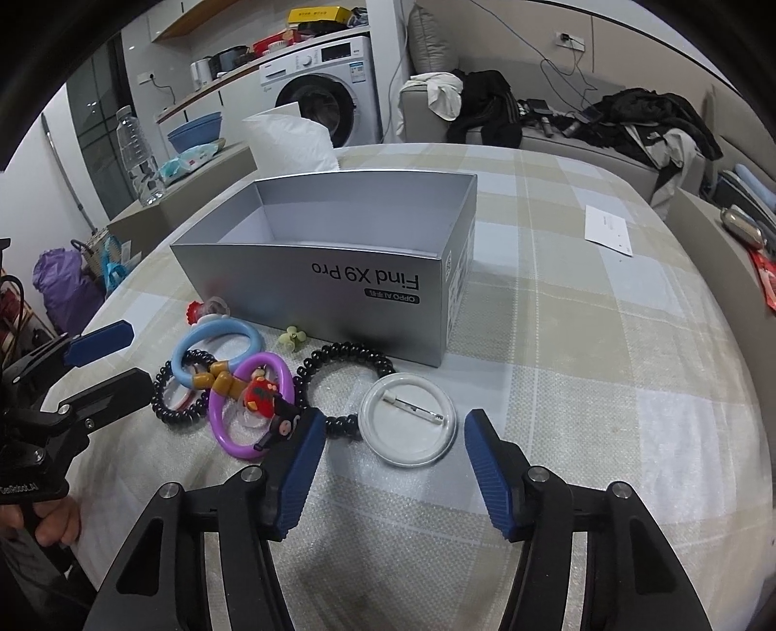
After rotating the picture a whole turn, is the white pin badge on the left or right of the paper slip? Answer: left
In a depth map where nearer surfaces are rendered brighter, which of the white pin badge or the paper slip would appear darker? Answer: the paper slip
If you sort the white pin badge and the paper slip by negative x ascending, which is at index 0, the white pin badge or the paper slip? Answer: the paper slip
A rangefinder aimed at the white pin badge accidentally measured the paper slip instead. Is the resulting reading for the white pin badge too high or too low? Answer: too high
